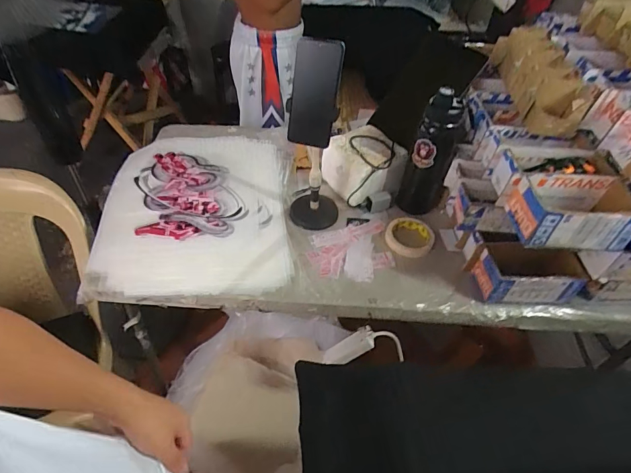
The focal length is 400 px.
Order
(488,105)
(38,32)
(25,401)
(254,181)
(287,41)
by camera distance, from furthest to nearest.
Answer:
1. (38,32)
2. (287,41)
3. (254,181)
4. (488,105)
5. (25,401)

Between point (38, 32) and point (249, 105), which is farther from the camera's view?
point (38, 32)

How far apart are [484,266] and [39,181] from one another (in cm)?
97.1

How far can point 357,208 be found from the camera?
947 mm

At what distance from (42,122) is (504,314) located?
1.241 metres

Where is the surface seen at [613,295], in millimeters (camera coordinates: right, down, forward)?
(551, 110, 789)

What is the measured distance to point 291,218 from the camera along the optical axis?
928 millimetres

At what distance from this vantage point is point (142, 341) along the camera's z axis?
0.982 metres

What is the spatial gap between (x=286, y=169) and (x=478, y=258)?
513 millimetres

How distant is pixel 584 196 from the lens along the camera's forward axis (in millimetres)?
694

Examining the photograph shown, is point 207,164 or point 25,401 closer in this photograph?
point 25,401

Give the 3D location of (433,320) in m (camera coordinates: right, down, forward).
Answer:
(0.221, 0.159, 0.779)

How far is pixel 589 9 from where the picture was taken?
832mm

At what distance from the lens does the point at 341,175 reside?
94.7cm

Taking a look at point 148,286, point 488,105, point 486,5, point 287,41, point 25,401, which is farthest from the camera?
point 486,5

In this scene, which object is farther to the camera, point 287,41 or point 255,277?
point 287,41

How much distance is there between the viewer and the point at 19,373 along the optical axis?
37.7cm

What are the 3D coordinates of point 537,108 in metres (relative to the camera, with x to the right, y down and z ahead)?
(0.390, -0.226, 0.741)

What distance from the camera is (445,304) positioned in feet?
2.512

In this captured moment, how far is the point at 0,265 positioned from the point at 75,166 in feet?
1.168

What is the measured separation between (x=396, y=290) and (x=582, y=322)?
343 millimetres

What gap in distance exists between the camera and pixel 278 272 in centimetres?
78.7

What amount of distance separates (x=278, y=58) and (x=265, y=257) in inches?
31.30
